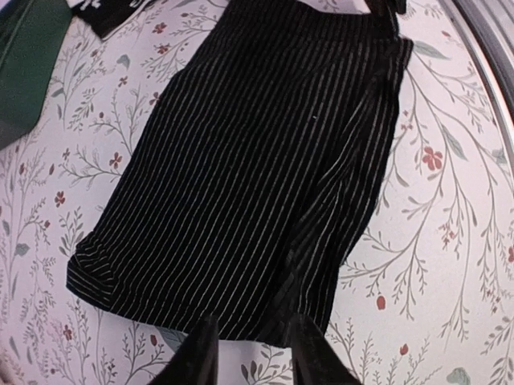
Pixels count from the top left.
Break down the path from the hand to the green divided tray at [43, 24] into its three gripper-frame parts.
That's 11.2 in to the left, 7.1 in up and 9.9 in forward.
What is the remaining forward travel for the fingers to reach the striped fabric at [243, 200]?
Close to 3.4 in.
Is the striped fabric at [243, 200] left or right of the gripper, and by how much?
Approximately 0.3 in to the left.
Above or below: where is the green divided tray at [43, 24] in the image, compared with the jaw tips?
In the image, the green divided tray at [43, 24] is above the jaw tips.
